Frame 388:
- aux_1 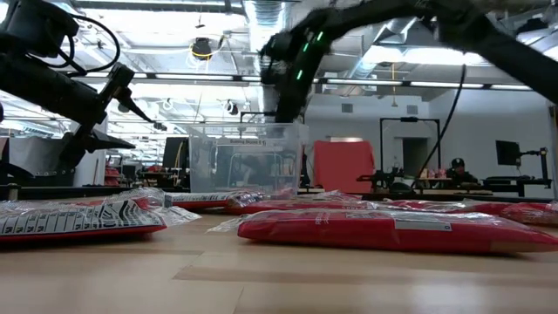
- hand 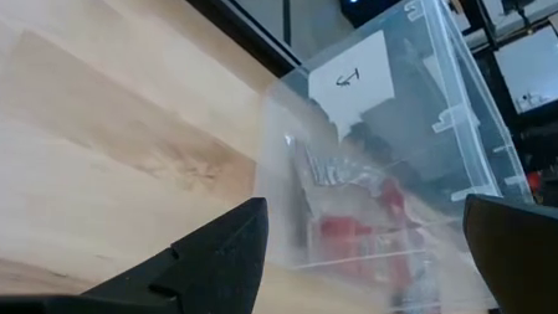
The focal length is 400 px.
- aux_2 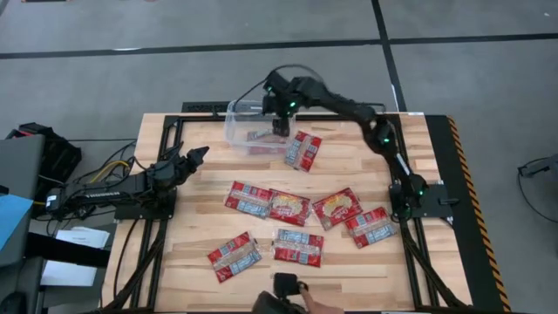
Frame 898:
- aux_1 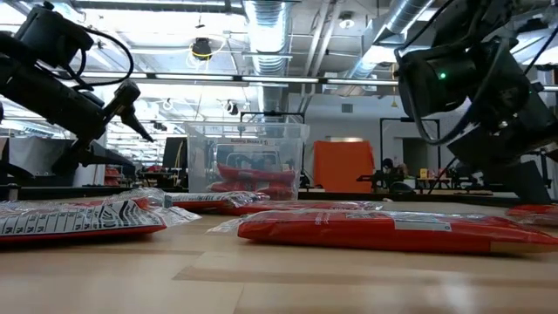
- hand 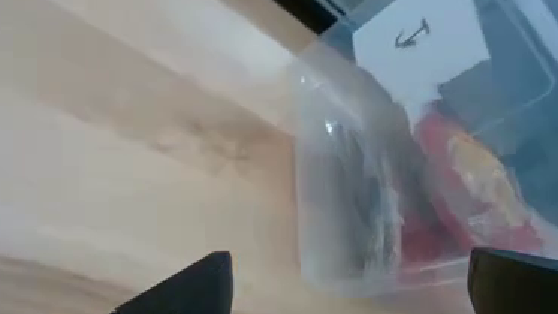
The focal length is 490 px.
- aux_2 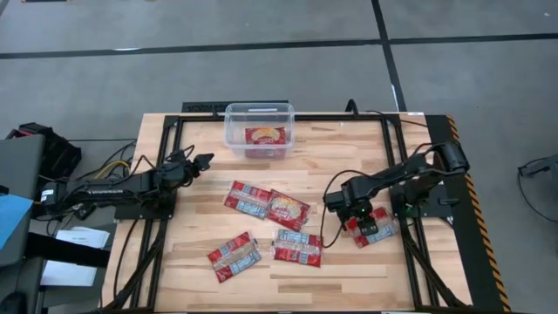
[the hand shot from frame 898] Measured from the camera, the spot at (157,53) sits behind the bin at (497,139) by 4 centimetres.
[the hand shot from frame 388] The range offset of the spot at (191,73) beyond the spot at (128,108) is 5 centimetres.
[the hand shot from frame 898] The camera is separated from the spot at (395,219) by 23 centimetres.
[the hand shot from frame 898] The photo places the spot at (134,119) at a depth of 20 centimetres.
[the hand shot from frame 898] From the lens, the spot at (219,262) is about 10 centimetres away.
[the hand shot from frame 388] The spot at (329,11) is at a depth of 263 centimetres.
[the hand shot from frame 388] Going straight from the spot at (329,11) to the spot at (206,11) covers 251 centimetres.
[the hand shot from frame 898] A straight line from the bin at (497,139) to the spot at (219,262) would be 13 centimetres long.
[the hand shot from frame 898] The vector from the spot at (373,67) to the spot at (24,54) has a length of 15 centimetres.
